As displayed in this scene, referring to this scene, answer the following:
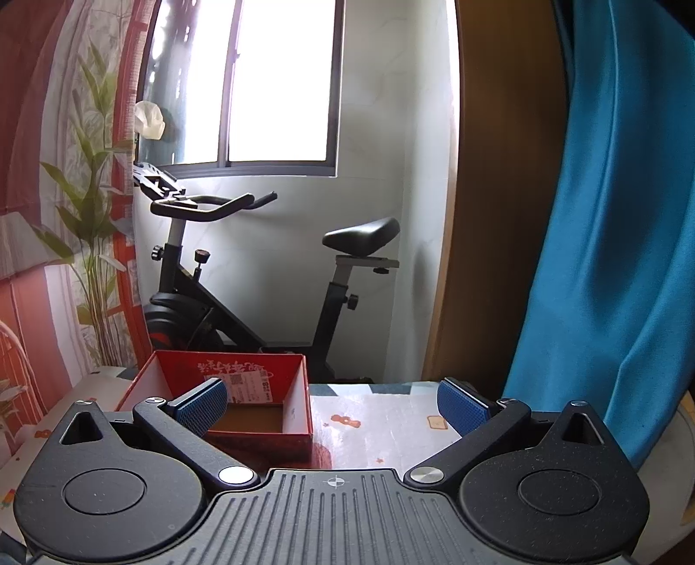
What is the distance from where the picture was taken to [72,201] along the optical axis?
547 mm

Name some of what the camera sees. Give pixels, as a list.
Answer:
- blue curtain [608,217]

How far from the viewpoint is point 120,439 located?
0.065 m

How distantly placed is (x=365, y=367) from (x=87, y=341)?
113.0cm

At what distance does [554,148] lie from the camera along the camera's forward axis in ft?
1.864

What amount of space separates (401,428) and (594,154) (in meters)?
0.600

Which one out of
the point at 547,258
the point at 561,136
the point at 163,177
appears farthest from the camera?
the point at 163,177

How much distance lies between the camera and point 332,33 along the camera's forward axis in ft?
3.590

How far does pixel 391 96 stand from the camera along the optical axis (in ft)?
3.490

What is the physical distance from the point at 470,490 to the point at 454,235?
0.673 metres

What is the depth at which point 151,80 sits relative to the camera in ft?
3.770

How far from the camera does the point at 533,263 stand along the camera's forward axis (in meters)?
0.669

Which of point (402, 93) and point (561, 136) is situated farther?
point (402, 93)

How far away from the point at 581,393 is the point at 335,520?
0.426 meters

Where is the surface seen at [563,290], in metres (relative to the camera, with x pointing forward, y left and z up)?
(0.378, -0.326, 0.018)

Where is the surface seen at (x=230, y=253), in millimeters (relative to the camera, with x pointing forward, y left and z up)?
(1278, 431, 208)

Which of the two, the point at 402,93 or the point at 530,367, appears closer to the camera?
the point at 530,367

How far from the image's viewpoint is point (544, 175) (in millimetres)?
595
